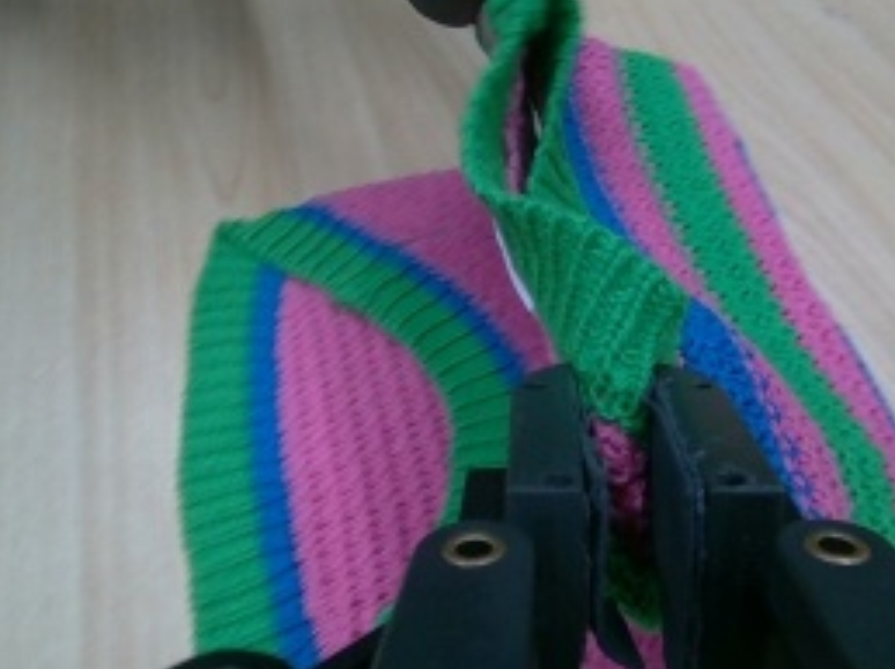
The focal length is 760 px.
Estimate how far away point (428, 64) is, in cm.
26.2
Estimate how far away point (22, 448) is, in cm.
18.1
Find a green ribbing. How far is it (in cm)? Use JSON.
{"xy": [230, 608], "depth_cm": 16.2}
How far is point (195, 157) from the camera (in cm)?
23.7
